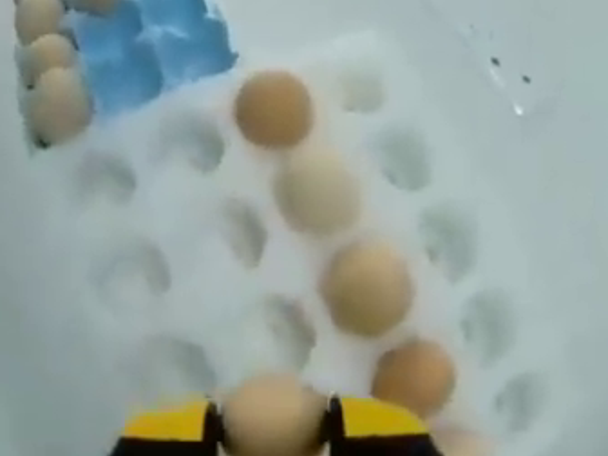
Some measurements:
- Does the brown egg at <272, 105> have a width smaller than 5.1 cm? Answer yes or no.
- Yes.
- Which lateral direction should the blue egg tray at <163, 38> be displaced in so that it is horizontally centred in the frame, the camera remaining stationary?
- Right.
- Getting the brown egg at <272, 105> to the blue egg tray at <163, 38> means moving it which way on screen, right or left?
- Left.
